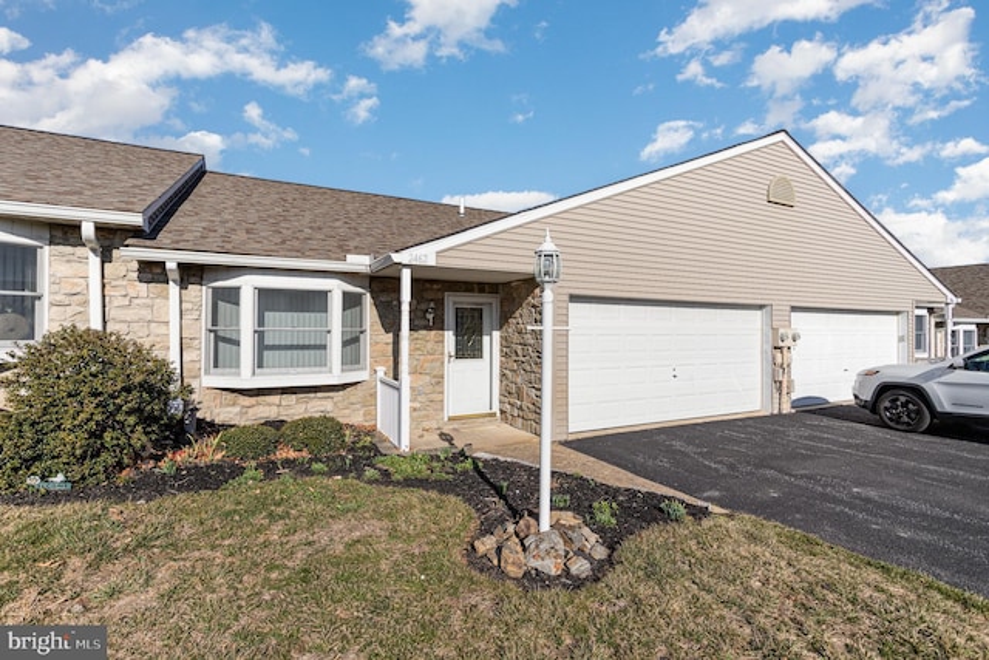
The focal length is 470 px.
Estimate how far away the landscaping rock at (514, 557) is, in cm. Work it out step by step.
Endpoints: (511, 536), (519, 578)
True size: about 31.8 cm
Size in the image = sqrt((519 - 511)^2 + (578 - 536)^2) = 43 px
Distance = focal length * true size / size in the image = 470 * 31.8 / 43 = 347.6 cm
